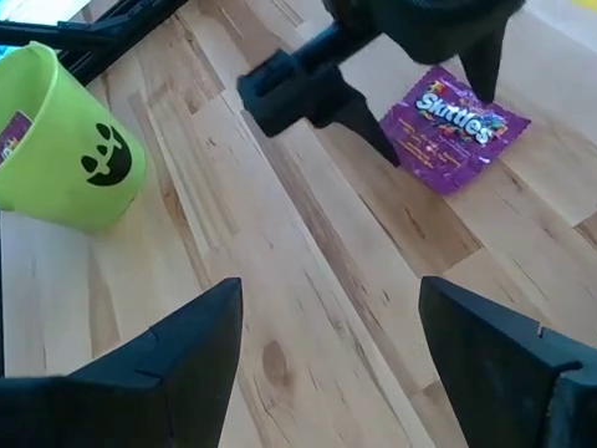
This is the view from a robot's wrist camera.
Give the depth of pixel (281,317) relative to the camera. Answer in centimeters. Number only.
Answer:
27.9
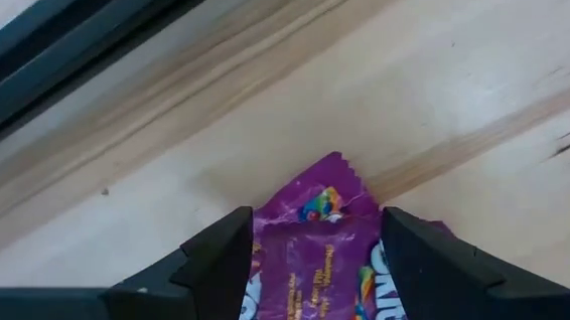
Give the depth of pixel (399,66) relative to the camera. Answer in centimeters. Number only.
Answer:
10.8
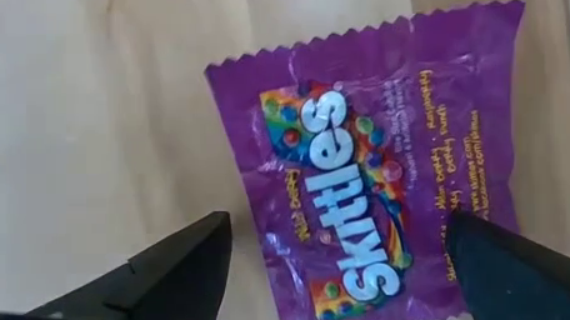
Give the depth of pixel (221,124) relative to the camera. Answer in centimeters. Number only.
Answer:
10.2
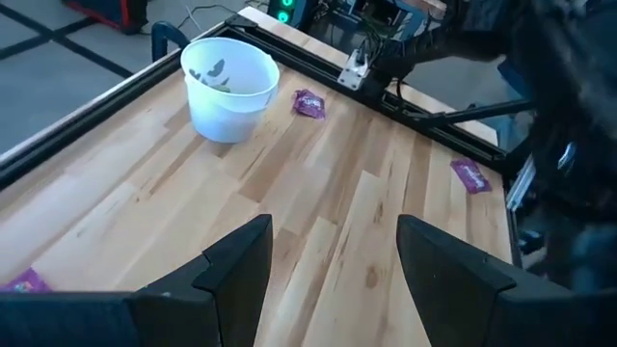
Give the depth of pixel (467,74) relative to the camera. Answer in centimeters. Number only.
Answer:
300.6
